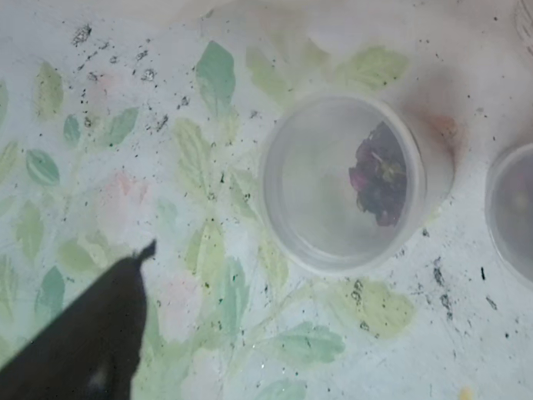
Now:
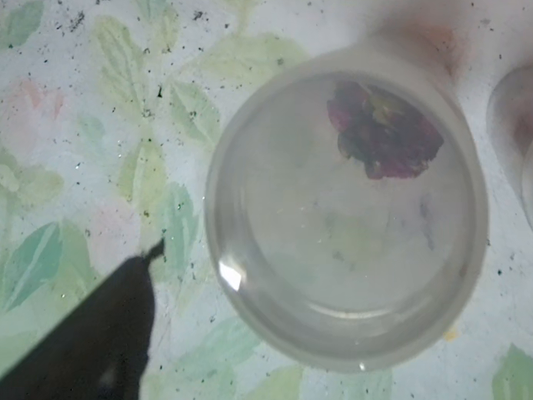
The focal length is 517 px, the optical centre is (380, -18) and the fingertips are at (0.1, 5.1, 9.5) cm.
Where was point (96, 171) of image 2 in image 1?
[169, 248]
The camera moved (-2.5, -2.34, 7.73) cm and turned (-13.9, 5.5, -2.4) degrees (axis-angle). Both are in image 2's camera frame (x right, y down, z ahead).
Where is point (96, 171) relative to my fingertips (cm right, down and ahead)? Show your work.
Match in image 1: (169, 248)
Lens distortion: small, but non-square pixels can throw off triangulation
Depth ~ 28.6 cm
Right of the camera ~ -15.7 cm
Down from the camera ~ 9.7 cm
From the fingertips = (right, down, depth) - fingertips = (-15.7, 9.7, 28.6) - (0.1, 5.1, 9.5) = (-15.8, 4.6, 19.1) cm
If I closed now, would that point be between the fingertips? no
